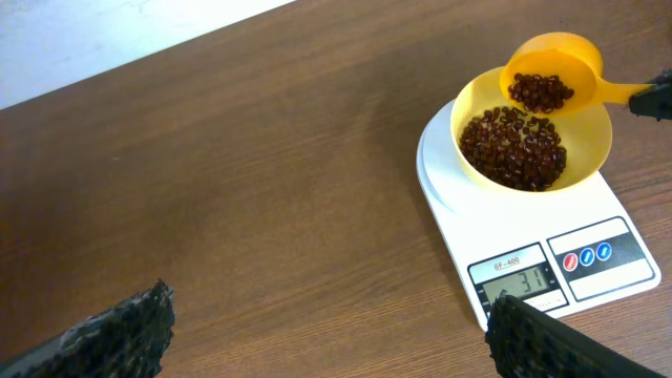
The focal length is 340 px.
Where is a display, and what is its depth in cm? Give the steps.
Position in the image: (526, 282)
Edge pixels: (487, 295), (542, 277)
Size in the image = sqrt((542 - 487)^2 + (295 - 277)^2) = 58 px
Physical size ≈ 5.0 cm
Depth = focal length * physical size / size in the image = 340 * 5.0 / 58 = 29.3 cm
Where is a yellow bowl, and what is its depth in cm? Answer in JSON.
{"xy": [582, 127], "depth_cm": 28.5}
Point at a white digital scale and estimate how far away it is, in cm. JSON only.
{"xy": [557, 250], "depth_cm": 29.5}
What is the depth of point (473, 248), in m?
0.306
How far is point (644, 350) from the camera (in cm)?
27.6
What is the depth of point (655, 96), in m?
0.215
